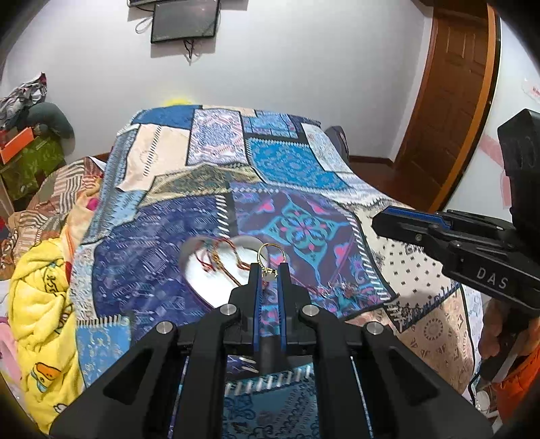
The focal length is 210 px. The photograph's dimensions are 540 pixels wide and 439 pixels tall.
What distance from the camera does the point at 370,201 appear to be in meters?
0.425

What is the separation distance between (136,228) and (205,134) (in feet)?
1.442

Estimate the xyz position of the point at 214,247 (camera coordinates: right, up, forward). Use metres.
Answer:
(-0.063, -0.033, 0.225)

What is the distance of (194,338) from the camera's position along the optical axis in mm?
63

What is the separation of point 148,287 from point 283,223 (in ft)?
0.644

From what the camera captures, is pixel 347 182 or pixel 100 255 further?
pixel 347 182

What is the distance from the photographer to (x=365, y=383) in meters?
0.050

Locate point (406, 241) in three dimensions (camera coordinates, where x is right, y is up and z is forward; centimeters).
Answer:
(9.0, -1.6, 11.6)

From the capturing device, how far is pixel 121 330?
6.01 inches

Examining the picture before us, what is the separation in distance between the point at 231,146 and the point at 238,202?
34.5 centimetres

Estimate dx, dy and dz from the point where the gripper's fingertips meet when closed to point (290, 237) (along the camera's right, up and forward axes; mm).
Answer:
(26, 9, 145)

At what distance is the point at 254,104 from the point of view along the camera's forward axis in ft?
4.252

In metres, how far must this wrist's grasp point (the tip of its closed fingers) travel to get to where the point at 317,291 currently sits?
0.142

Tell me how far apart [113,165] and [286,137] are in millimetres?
544

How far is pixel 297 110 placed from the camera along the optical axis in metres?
1.409

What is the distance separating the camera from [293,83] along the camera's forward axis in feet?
4.091

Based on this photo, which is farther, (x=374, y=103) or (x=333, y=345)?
(x=374, y=103)

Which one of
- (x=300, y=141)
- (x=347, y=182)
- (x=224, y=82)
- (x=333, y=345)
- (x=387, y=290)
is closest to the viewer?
(x=333, y=345)

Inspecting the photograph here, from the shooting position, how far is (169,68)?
3.059ft

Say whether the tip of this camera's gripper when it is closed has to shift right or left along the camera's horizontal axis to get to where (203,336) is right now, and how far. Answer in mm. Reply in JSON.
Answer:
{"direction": "left", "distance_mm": 24}

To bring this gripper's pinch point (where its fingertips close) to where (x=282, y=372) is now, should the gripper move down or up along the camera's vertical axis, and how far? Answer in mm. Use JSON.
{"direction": "down", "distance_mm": 115}

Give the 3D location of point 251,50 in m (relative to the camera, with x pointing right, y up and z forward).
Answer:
(-0.122, 1.074, 1.008)

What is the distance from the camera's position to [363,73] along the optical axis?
4.159ft

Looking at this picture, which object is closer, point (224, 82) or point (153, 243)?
point (153, 243)

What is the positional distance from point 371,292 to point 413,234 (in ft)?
0.591

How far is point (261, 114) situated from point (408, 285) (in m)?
0.729

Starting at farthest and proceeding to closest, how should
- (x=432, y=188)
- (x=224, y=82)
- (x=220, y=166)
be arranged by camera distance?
(x=432, y=188)
(x=224, y=82)
(x=220, y=166)
